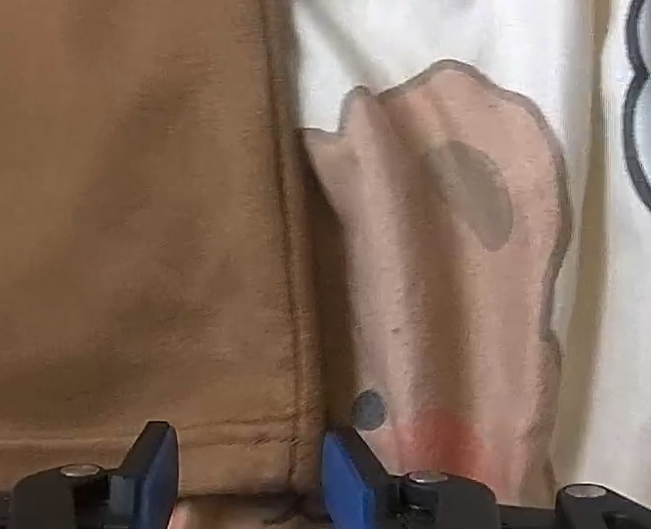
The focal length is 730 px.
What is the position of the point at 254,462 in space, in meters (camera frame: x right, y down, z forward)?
(-0.015, 0.042, 0.151)

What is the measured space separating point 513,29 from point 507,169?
0.034 metres

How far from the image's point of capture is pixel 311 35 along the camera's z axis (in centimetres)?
17.2

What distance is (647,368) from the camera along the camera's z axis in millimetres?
132

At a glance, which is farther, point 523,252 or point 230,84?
point 230,84

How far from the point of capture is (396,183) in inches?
6.20

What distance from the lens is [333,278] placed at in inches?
6.39

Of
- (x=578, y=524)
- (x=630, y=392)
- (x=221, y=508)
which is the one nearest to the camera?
(x=578, y=524)

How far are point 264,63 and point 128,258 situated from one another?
0.186 ft

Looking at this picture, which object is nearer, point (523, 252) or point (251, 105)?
point (523, 252)

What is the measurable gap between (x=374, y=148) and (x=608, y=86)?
0.177 feet

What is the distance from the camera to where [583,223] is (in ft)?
0.467

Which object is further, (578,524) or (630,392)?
(630,392)

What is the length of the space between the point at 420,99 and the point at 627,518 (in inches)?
4.19

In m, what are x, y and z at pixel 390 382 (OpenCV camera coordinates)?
(0.014, 0.025, 0.151)

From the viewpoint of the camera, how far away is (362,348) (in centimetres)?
15.7

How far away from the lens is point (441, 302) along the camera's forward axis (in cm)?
15.1

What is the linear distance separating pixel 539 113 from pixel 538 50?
15 millimetres

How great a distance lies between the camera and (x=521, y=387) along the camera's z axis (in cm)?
14.0

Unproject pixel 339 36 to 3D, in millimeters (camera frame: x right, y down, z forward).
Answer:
(4, -55, 170)

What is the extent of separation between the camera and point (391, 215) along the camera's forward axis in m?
0.155

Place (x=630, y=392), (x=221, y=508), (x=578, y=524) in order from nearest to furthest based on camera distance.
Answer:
(x=578, y=524)
(x=630, y=392)
(x=221, y=508)

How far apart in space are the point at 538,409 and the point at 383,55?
3.45 inches
